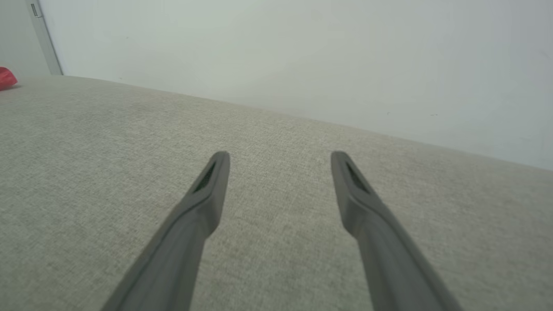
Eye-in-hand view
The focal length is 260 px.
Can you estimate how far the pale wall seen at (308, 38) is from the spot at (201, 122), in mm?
Looks like 273 millimeters.

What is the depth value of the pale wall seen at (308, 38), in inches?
Roughly 17.2 inches.

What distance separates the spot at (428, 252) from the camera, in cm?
Depth: 13.5 centimeters.

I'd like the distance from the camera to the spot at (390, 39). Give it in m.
About 0.387 meters.

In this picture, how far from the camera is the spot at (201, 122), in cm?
Looks like 27.5 centimeters.

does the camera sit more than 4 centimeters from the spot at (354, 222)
Yes.

